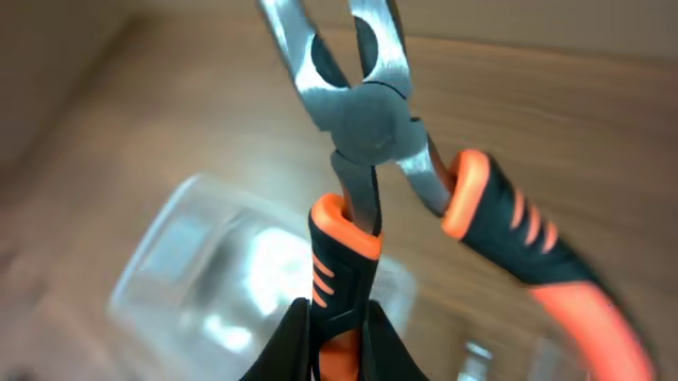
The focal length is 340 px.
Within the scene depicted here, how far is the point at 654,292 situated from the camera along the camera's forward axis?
1.095ft

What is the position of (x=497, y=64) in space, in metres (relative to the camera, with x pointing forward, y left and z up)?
(0.488, -0.231, 0.179)

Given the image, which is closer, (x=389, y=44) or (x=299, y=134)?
(x=389, y=44)

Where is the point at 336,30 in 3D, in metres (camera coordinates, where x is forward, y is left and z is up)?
(0.613, -0.001, 0.285)

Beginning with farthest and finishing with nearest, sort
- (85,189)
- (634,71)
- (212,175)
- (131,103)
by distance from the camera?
(131,103), (85,189), (212,175), (634,71)

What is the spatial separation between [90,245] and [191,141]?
0.24m

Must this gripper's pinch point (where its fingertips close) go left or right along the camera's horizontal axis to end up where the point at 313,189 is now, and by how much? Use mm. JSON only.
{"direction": "left", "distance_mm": 33}

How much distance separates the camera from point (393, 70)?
3.03 inches

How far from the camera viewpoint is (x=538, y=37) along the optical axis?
18.41 inches

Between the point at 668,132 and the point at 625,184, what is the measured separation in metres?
0.08

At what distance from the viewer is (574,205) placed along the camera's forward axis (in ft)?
1.27

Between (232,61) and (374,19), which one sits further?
(232,61)

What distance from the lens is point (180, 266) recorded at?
50.9 centimetres

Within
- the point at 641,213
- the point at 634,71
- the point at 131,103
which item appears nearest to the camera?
the point at 641,213

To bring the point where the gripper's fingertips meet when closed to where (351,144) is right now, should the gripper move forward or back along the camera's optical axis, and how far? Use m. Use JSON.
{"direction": "back", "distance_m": 0.018}

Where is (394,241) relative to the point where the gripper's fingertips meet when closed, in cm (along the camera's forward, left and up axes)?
(33.5, -7.4, -3.1)

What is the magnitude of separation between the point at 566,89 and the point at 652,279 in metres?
0.24

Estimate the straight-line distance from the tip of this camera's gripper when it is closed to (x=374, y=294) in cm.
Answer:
33.3

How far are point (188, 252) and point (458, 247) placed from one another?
0.38m

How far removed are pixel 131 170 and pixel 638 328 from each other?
2.446 feet

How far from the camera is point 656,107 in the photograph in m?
0.40

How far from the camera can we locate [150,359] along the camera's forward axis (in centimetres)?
46.3

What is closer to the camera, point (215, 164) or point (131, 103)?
point (215, 164)

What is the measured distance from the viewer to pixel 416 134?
0.263ft

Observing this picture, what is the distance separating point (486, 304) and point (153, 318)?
445 millimetres

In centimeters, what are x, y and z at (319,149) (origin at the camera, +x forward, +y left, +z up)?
(52.1, 2.5, 6.0)

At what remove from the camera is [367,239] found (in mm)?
79
